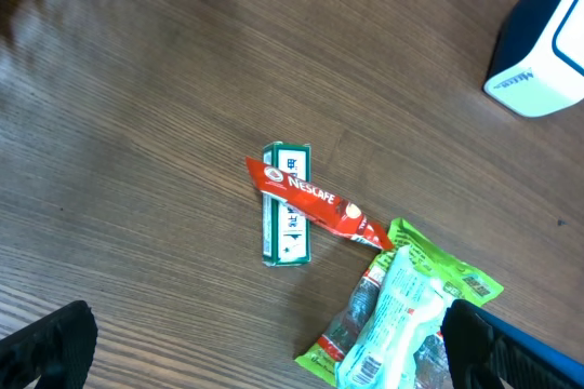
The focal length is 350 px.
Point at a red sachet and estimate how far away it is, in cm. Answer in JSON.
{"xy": [329, 210], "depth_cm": 28.3}
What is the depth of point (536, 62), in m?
0.330
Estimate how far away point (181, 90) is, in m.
0.278
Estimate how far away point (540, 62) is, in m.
0.330
